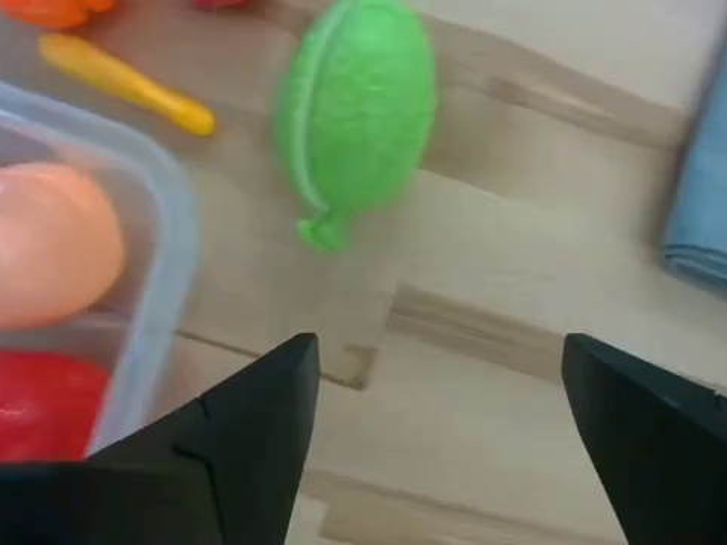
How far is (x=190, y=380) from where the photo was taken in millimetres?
189

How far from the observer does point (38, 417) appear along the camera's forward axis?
0.143 meters

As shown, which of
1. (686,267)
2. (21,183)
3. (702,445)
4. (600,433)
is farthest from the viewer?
(686,267)

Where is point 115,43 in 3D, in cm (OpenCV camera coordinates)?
(-9.1, -8.5, 19.0)

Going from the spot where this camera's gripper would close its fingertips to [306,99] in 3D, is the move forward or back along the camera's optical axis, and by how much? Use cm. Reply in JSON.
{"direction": "forward", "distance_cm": 3.9}

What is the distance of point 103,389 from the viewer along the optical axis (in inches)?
6.15

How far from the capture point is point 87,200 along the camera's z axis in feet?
0.498

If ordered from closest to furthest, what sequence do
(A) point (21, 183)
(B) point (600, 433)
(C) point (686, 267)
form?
(B) point (600, 433) → (A) point (21, 183) → (C) point (686, 267)

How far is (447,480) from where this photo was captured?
18.8cm

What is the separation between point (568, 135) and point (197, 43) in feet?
0.479

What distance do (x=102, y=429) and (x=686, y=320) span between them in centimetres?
20.3

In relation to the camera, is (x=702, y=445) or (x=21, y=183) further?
(x=21, y=183)

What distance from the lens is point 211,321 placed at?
0.621 feet

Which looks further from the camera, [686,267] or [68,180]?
[686,267]

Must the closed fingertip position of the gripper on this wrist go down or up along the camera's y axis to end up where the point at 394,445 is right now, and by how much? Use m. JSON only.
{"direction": "down", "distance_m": 0.048}

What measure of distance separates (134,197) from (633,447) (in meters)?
0.180

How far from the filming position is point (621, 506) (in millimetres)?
83

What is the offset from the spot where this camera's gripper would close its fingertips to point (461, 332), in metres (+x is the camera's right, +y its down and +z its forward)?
(0.017, 0.005, 0.081)

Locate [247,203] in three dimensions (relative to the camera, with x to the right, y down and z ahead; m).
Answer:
(-0.043, -0.026, 0.189)

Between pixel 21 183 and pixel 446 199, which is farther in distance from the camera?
pixel 446 199

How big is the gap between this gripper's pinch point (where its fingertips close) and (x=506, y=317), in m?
0.088

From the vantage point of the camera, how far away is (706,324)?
187 millimetres

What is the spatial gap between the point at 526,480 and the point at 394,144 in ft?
0.450

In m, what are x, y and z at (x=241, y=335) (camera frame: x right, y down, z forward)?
(-0.045, 0.023, 0.189)

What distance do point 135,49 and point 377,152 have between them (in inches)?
4.21

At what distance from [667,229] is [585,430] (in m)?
0.120

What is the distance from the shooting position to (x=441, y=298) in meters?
0.188
